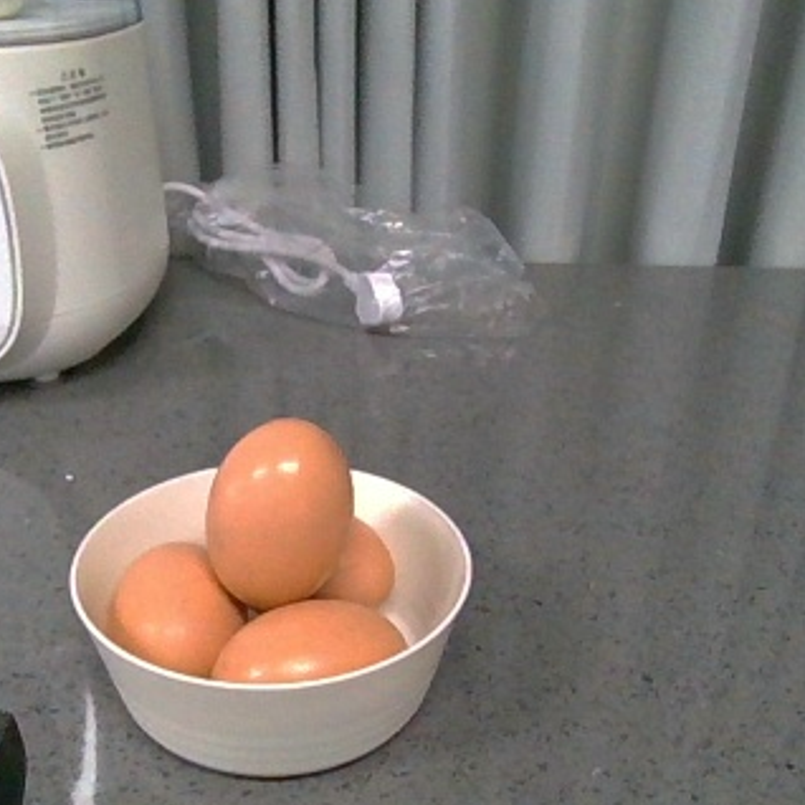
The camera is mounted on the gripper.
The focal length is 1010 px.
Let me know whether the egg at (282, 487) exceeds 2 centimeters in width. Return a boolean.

true

